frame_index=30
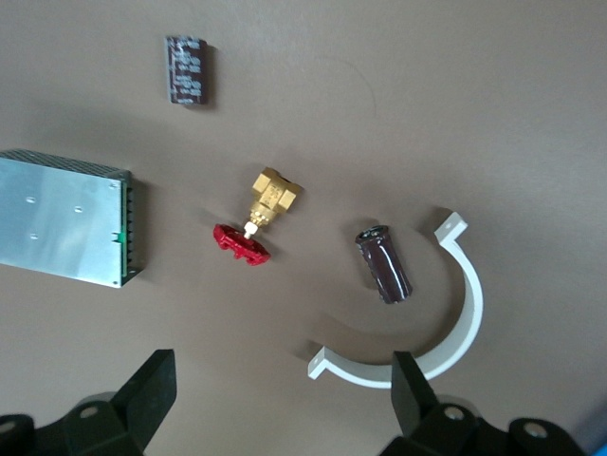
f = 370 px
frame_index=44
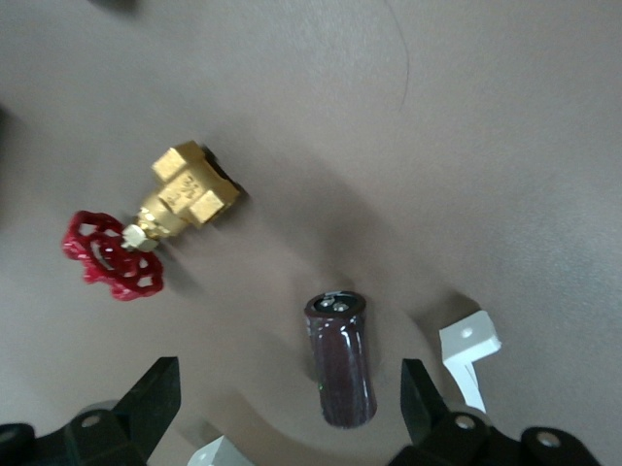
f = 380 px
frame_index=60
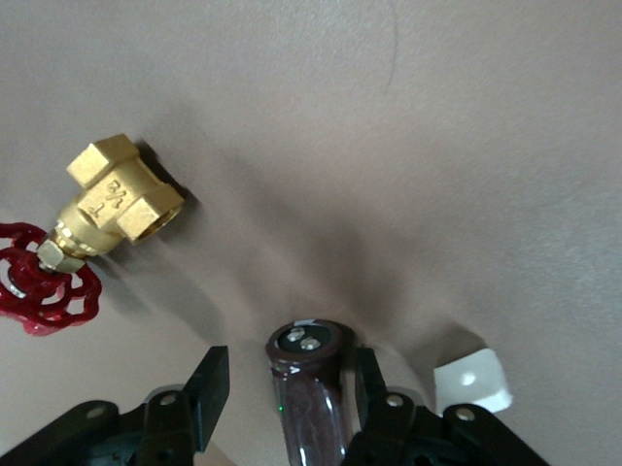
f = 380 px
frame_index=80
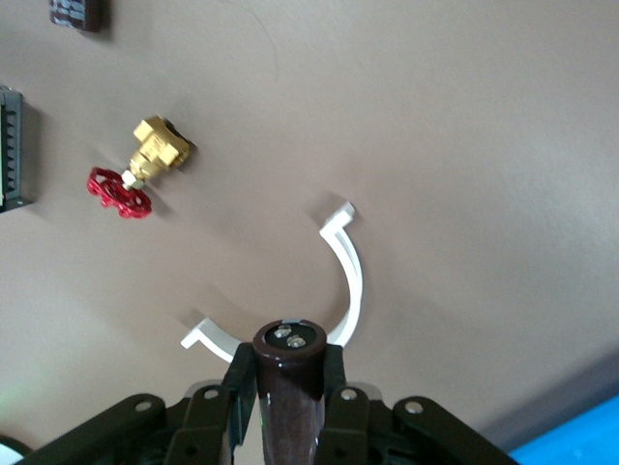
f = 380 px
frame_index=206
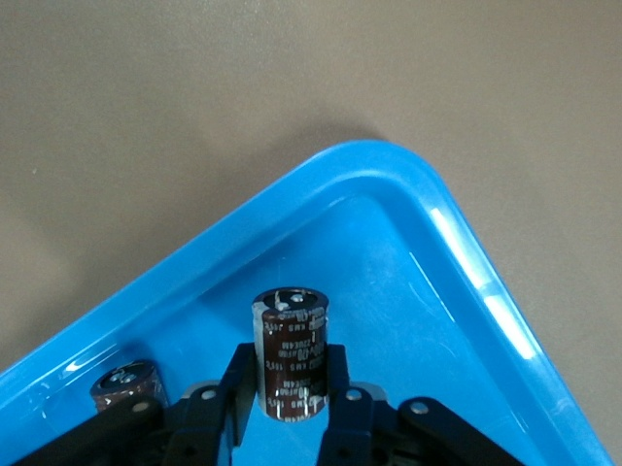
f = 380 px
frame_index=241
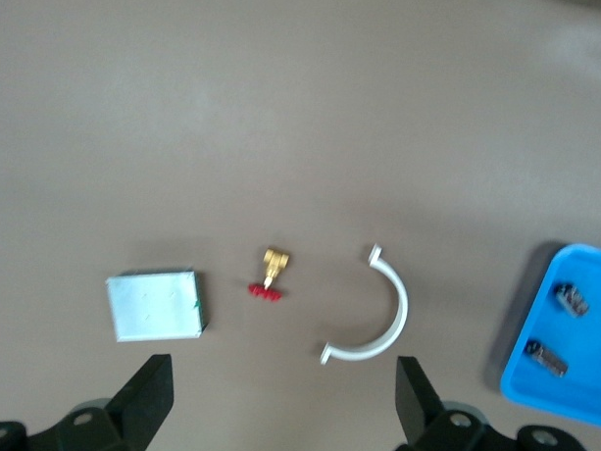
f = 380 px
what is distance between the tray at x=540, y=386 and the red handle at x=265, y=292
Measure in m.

~0.474 metres

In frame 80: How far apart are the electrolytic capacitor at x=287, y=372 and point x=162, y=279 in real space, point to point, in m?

~0.245 metres

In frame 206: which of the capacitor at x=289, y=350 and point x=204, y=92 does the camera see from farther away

point x=204, y=92

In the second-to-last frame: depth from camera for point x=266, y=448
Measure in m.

~0.204 metres

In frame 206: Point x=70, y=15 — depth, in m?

~0.162 metres

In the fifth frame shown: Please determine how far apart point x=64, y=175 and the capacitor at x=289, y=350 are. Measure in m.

~0.136 metres

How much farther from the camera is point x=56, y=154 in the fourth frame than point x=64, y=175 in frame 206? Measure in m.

0.142 metres

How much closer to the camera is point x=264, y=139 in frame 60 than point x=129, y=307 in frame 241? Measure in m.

0.428 metres

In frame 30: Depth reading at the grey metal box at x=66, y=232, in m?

~0.309 metres

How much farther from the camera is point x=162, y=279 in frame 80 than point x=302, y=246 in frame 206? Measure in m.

0.171 metres

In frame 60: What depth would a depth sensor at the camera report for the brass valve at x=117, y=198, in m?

~0.132 metres

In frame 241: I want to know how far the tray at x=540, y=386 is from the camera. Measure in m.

~0.599 metres

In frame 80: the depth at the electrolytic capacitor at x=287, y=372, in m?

~0.140 metres

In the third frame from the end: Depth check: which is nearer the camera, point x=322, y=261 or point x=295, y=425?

point x=295, y=425

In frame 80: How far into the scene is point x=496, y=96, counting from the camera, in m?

~0.243 metres

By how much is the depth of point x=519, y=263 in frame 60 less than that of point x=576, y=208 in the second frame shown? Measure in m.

0.028 metres

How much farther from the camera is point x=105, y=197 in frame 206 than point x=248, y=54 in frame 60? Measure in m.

0.051 metres

